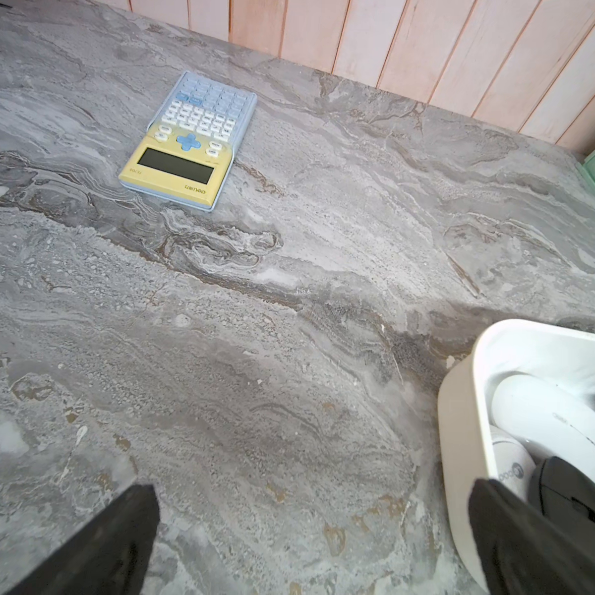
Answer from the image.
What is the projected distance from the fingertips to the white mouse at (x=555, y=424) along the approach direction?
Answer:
Around 118 mm forward.
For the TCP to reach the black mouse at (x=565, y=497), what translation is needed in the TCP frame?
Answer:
144 mm right, 90 mm down and 61 mm forward.
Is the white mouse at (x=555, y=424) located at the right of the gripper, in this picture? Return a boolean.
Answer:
True
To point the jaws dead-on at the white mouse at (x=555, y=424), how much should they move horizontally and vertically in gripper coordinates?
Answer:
Move the gripper 178 mm right and 96 mm down.
